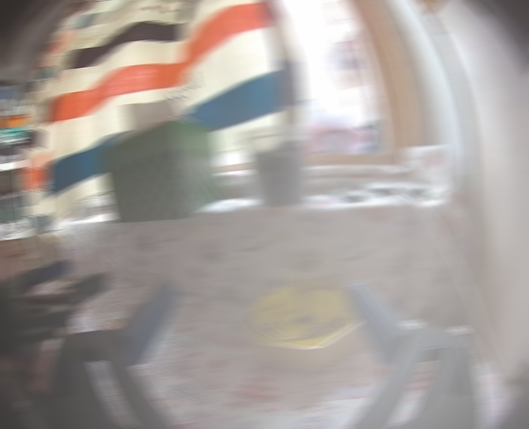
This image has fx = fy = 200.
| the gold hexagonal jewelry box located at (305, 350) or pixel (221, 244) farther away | Pixel (221, 244). |
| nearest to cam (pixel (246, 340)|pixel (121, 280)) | Pixel (246, 340). |
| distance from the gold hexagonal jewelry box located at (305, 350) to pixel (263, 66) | 0.334 m. |
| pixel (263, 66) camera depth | 0.218 m. |
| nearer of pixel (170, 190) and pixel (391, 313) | Pixel (391, 313). |
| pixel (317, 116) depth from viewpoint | 0.386 m. |
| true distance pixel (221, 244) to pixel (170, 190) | 0.101 m. |
